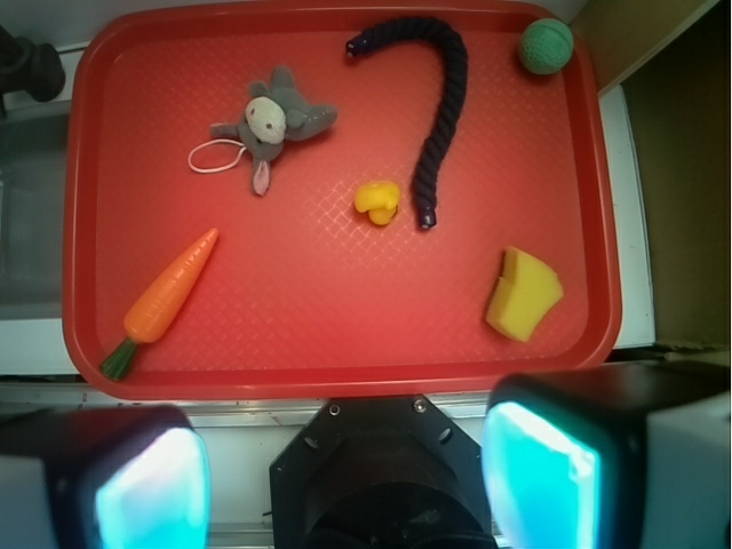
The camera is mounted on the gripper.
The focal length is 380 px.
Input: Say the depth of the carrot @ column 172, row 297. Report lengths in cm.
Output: 26.1 cm
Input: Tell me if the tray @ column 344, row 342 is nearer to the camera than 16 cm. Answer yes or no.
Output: No
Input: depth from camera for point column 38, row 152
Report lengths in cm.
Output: 28.9 cm
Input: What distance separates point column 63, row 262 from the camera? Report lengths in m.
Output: 0.268 m
